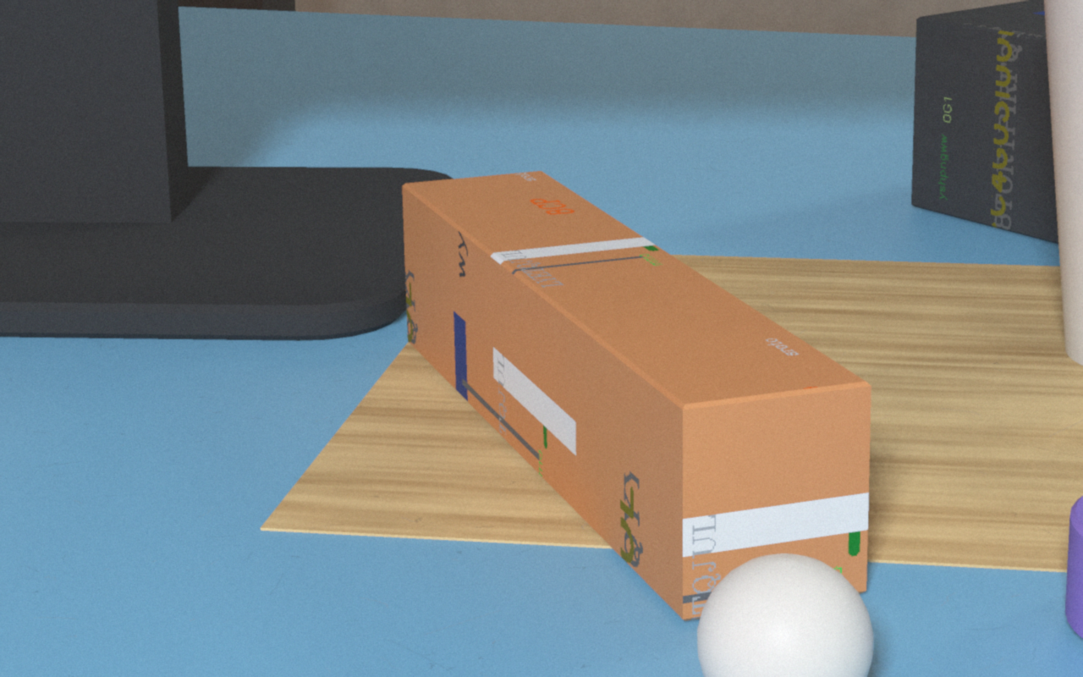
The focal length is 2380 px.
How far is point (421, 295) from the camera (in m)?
0.62
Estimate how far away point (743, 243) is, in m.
0.73
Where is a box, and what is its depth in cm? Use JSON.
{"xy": [637, 385], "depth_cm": 46.9}
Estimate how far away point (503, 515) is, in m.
0.52
